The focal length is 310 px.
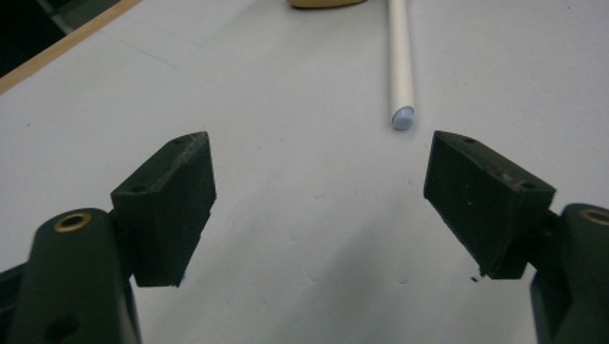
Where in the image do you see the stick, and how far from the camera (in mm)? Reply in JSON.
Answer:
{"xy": [401, 65], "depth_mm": 185}

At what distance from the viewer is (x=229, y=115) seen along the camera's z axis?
0.678 ft

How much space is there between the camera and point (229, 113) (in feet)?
0.680

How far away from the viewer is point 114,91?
25.6cm

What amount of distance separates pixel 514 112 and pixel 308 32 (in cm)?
15.6

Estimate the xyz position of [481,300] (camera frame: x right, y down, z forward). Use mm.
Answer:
(66, 48, 116)

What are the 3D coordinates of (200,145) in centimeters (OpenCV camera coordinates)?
(-3.3, -0.9, 9.8)

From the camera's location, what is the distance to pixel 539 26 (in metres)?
0.190

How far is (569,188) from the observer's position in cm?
13.2

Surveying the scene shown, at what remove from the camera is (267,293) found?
0.443ft

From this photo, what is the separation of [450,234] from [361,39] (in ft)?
0.501

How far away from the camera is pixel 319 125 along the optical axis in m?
0.184

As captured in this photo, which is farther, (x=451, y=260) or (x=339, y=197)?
(x=339, y=197)

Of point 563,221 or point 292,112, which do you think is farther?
point 292,112

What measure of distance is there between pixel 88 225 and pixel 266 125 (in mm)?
135

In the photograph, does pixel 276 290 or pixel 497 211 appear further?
pixel 276 290

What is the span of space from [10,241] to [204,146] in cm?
17.3

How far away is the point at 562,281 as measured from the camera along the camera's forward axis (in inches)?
2.55
